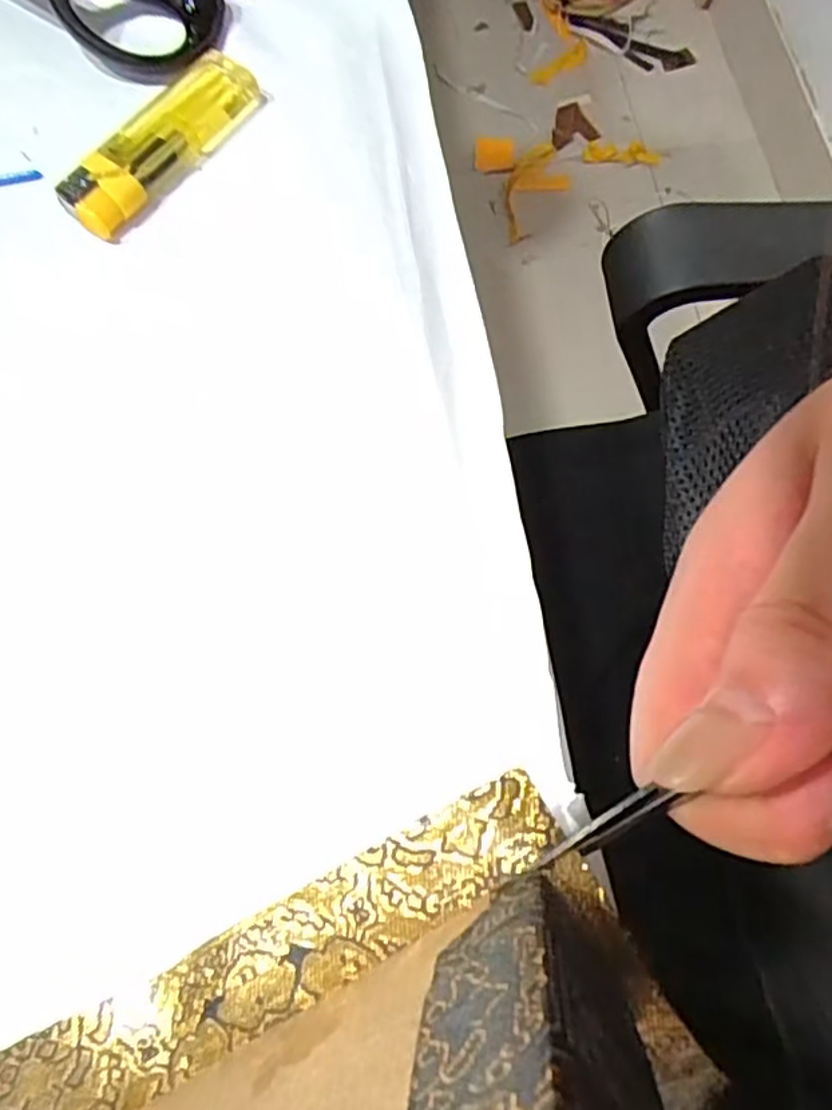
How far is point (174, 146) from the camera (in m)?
0.235
